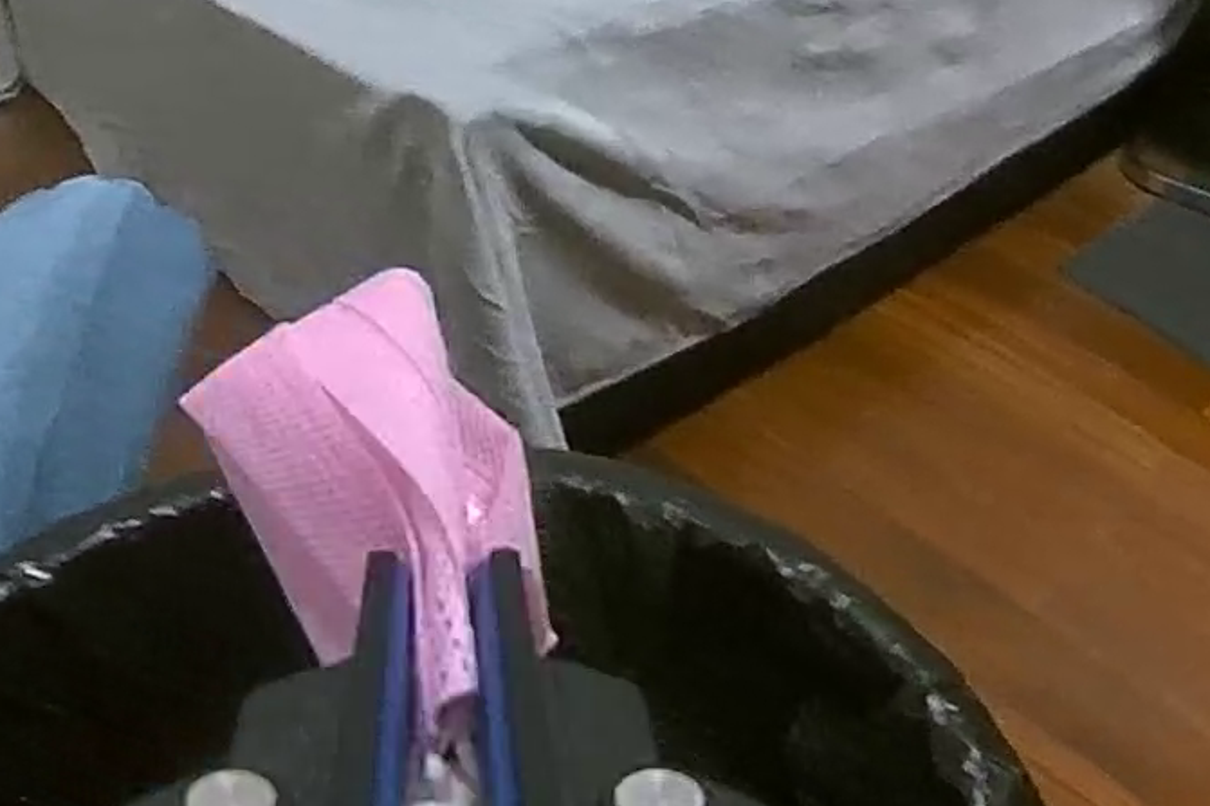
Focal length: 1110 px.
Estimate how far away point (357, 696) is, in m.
0.092
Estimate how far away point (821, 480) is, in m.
1.032
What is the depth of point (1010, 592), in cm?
88.0
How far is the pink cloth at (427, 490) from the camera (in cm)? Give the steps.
True size ≈ 3.7 cm
Endpoints: (274, 573), (520, 441)
Size in the image = √((520 - 274)² + (573 - 441)²) = 279 px
Depth = focal length × true size / size in the image = 1110 × 3.7 / 279 = 14.7 cm
